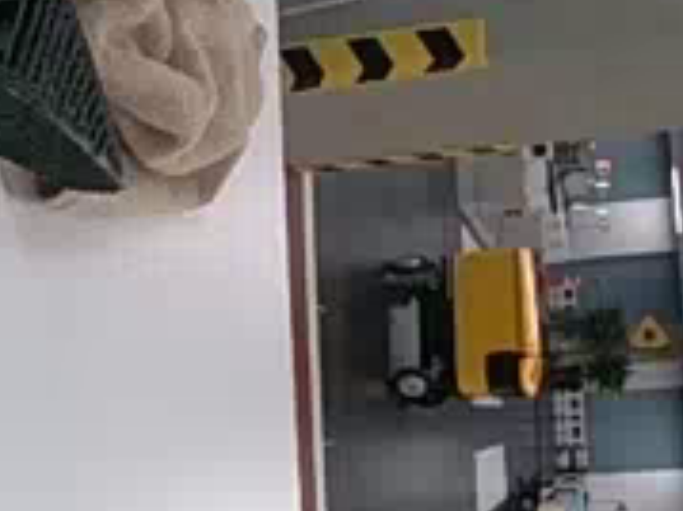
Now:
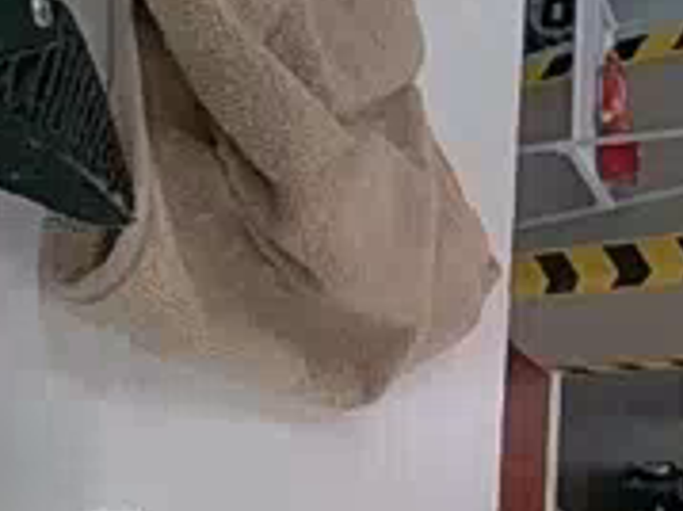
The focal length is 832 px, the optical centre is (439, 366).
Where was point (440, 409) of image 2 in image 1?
[238, 174]
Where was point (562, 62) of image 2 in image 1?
out of view
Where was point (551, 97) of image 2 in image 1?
out of view
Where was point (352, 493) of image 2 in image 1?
[182, 237]
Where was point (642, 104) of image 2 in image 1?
out of view
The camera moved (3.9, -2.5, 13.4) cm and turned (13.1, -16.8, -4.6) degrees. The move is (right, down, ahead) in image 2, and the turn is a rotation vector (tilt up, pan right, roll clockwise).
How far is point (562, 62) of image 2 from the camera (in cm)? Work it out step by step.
Same point in image 1: out of view, so can't triangulate
Depth by eye ≈ 234.6 cm
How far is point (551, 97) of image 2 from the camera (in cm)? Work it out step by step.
Same point in image 1: out of view, so can't triangulate
Depth by eye ≈ 231.7 cm
